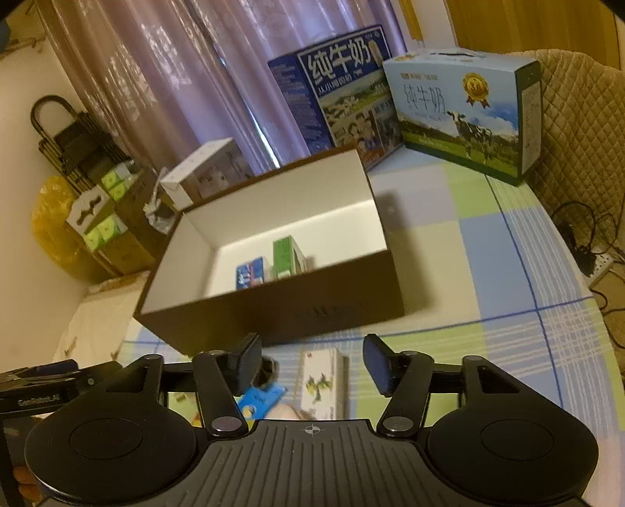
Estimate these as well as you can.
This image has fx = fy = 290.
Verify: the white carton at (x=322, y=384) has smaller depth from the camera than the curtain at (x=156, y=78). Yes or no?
yes
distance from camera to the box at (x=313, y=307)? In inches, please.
12.6 in
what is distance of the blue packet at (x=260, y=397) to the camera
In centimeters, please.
33.4 cm
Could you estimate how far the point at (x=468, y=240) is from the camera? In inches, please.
14.6 in
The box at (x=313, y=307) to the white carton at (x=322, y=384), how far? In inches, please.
3.3 in
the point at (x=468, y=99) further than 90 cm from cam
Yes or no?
no
